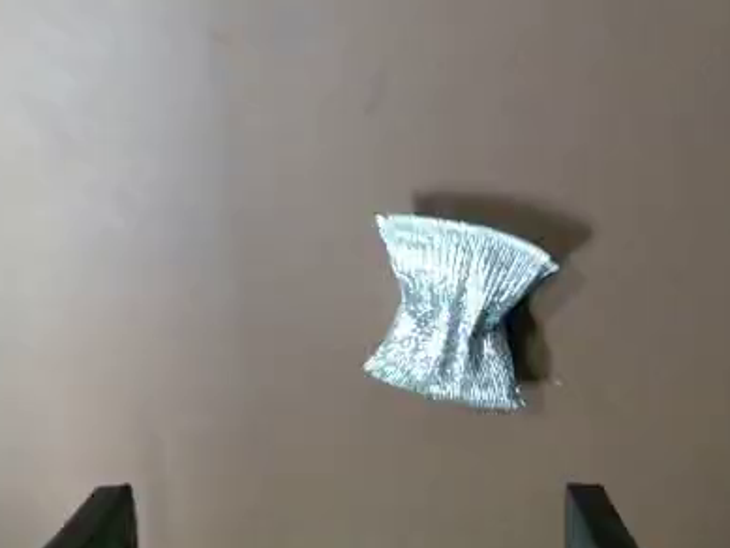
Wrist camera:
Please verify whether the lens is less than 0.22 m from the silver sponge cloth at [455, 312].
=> no
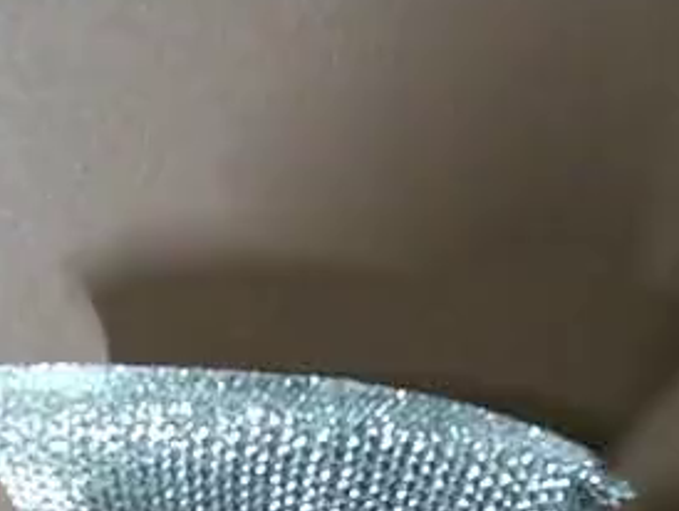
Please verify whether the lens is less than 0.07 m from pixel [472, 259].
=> no
